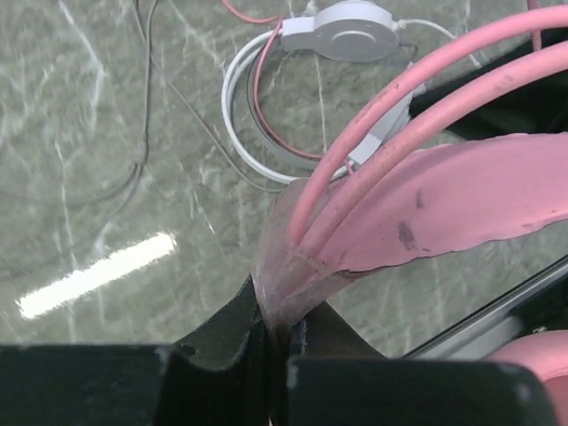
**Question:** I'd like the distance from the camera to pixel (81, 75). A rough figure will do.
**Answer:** 48 cm, roughly.

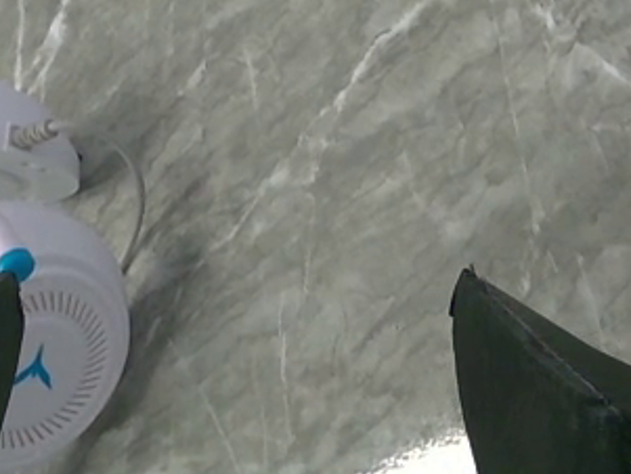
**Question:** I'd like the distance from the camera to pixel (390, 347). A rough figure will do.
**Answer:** 26 cm, roughly.

